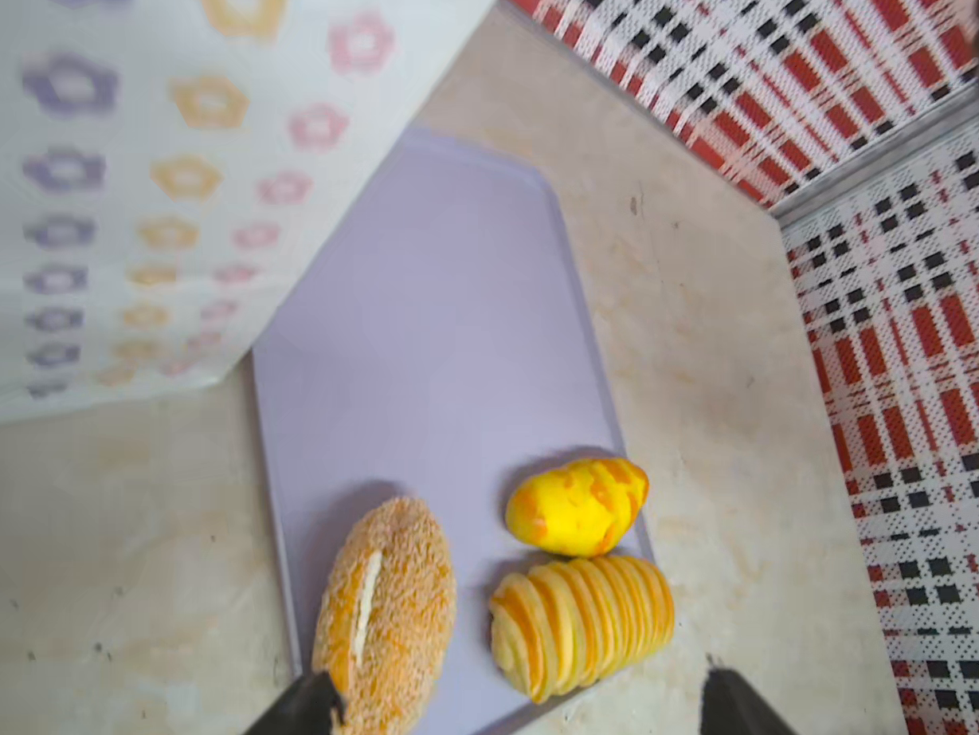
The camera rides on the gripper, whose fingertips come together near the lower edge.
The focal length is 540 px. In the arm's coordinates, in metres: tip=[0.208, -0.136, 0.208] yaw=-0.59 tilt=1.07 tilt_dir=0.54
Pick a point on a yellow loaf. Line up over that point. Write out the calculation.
Yellow loaf: at (573, 509)
Going straight down, the gripper lands at: (232, 690)
Gap right in the image ≈ 0.172 m
Gap up in the image ≈ 0.092 m
Image right, in the arm's axes = (cos(yaw), sin(yaw)) = (cos(-0.59), sin(-0.59)) = (0.831, -0.556)
Image up, in the arm's axes = (-sin(yaw), cos(yaw)) = (0.556, 0.831)
Move = gap right × image right + gap up × image up = 0.172 × (0.831, -0.556) + 0.092 × (0.556, 0.831) = (0.194, -0.019) m
Target = tip + move = (0.208, -0.136) + (0.194, -0.019) = (0.402, -0.155) m
Length of the move = √(0.194² + (-0.019)²) = 0.195 m
Lined up already (within 0.02 m)? 0.195 ≥ 0.02, so no
